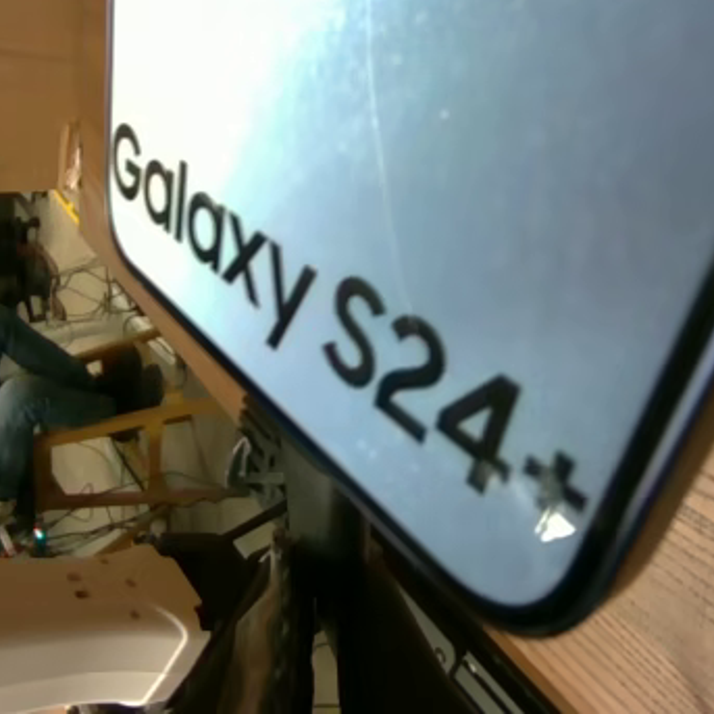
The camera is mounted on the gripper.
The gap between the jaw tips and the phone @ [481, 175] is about 69 mm.
